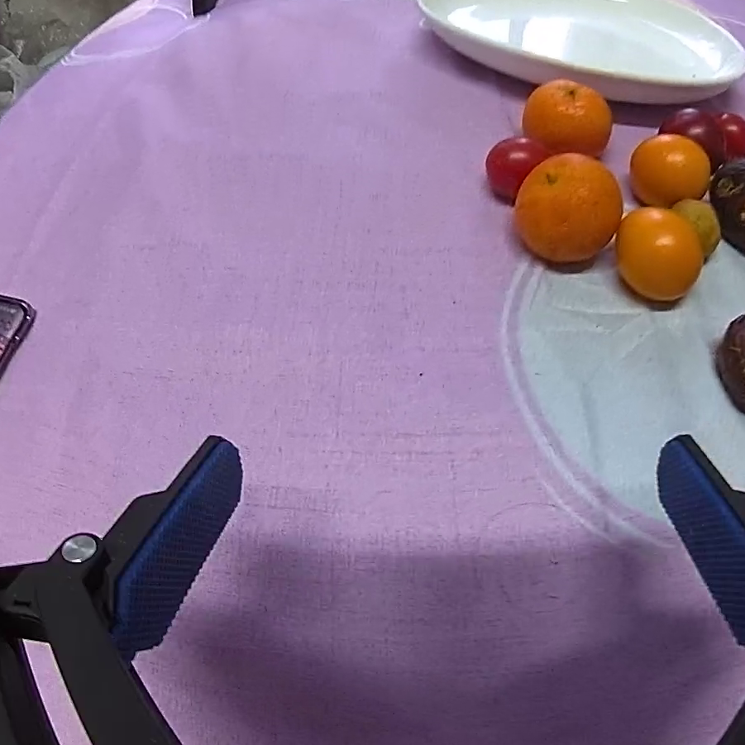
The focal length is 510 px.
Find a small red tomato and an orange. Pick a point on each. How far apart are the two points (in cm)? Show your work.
Small red tomato: at (513, 157), depth ≈ 21.5 cm
Orange: at (568, 202), depth ≈ 18.2 cm
Offset in the image plane ≈ 3.1 cm
Depth offset = 21.5 − 18.2 = 3.3 cm
Straight-line distance = √(offset in the image plane² + depth offset²) = √(3.1² + 3.3²) = 4.5 cm
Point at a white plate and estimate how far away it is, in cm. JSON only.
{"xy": [642, 45], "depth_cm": 35.5}
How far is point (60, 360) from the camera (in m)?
0.165
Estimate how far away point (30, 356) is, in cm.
16.4
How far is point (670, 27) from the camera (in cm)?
37.4
